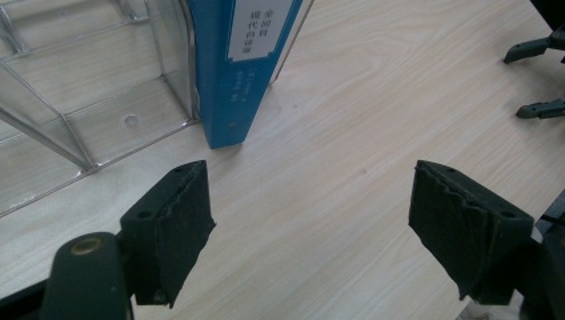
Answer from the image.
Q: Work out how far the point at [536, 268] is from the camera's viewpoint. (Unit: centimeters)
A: It's roughly 6.0 centimeters from the lens.
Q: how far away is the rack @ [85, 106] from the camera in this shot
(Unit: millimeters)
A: Close to 208 millimeters.
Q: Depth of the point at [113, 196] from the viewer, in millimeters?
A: It's about 199 millimeters away.
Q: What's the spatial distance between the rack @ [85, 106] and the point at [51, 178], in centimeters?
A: About 5.5 centimeters, straight-line.
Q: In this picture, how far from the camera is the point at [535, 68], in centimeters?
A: The camera is 37.4 centimeters from the point at [535, 68].
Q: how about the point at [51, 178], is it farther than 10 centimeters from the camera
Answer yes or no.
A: Yes.
